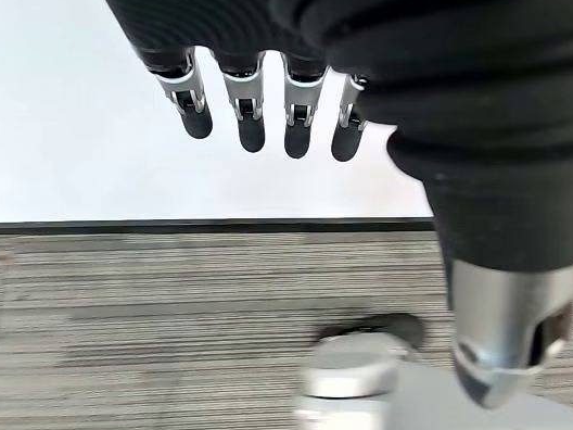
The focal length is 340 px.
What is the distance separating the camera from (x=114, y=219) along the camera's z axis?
0.61 metres

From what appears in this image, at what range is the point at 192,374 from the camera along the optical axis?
1.816 ft

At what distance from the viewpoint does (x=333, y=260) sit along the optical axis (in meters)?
0.62

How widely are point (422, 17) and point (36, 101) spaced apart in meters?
0.49

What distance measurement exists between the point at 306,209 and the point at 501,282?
0.52m

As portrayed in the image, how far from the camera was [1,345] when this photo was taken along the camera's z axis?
1.856 feet

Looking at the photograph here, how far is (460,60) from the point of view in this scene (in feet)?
0.15

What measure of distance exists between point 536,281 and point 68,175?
22.95 inches

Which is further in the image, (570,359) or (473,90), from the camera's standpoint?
(570,359)

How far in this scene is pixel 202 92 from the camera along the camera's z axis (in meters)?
0.14

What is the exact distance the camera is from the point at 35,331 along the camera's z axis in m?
0.57

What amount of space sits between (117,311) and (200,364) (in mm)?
176

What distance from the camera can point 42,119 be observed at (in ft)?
1.39

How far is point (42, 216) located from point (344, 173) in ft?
1.75

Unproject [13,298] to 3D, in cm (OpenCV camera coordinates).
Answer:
(-49.2, 15.0, 59.4)

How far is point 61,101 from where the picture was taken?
1.325 feet

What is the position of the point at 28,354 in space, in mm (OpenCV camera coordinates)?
(-443, 240, 562)

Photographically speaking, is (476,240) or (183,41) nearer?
(476,240)

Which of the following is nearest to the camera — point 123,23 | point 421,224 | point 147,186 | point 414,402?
point 123,23

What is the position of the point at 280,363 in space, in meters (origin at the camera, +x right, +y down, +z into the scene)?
(-0.009, 0.248, 0.559)

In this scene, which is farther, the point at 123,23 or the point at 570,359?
the point at 570,359

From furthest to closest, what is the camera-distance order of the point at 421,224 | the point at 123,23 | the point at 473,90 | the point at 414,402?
the point at 421,224 → the point at 414,402 → the point at 123,23 → the point at 473,90

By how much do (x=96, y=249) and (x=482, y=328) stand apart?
685 mm
